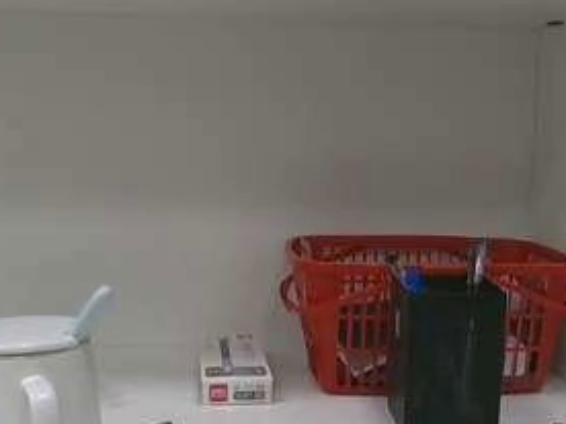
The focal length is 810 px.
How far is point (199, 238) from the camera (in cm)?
79.6
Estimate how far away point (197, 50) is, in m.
0.767
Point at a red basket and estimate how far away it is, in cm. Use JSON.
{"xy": [351, 330], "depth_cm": 65.1}
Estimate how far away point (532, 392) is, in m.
0.686
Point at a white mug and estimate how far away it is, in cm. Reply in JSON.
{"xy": [17, 404], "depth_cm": 44.2}
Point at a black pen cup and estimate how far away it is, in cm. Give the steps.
Pixel: (448, 357)
Edges: (395, 351), (503, 357)
Size in pixels = sqrt((503 - 395)^2 + (357 - 351)^2) = 108 px
Real size ≈ 7.7 cm
Depth = focal length * real size / size in pixels = 810 * 7.7 / 108 = 57.8 cm
